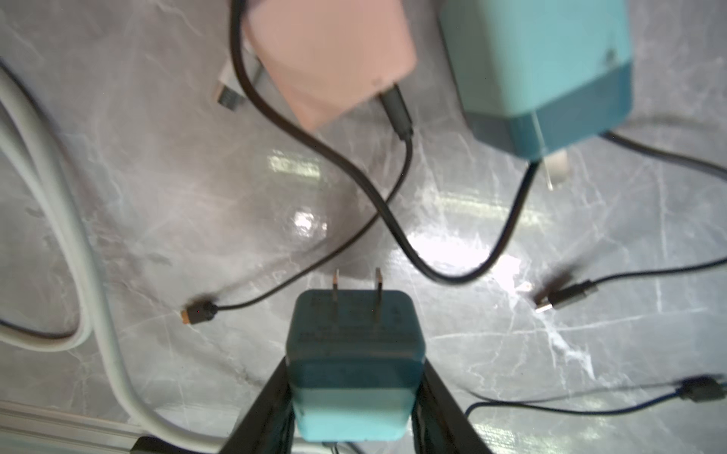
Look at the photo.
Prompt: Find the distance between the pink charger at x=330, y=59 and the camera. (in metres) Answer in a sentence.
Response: From where the picture was taken, the pink charger at x=330, y=59 is about 0.070 meters away.

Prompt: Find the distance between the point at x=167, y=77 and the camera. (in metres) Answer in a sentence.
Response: From where the picture was taken, the point at x=167, y=77 is about 0.099 meters away.

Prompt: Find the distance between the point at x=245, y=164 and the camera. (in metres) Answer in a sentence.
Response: From where the picture was taken, the point at x=245, y=164 is about 0.112 meters away.

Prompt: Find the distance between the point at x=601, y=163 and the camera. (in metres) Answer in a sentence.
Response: From where the picture was taken, the point at x=601, y=163 is about 0.102 meters away.

